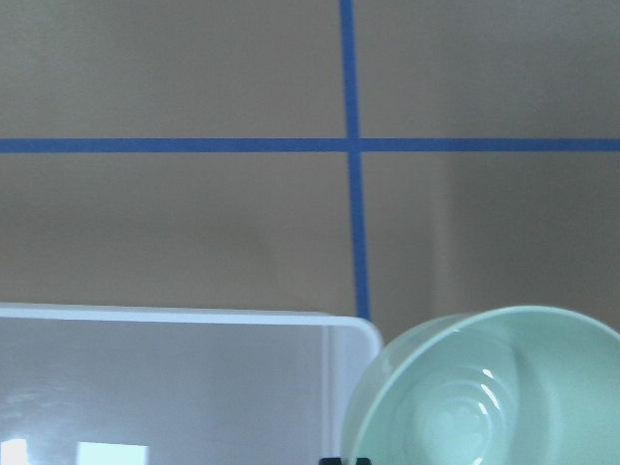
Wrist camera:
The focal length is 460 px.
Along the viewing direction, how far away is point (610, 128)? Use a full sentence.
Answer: Measured from the camera, point (610, 128) is 35.5 cm away.
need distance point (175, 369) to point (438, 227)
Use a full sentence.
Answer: The distance of point (175, 369) from point (438, 227) is about 21.6 cm.
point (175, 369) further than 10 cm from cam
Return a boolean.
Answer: True
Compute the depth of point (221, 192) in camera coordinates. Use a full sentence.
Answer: The depth of point (221, 192) is 33.6 cm.
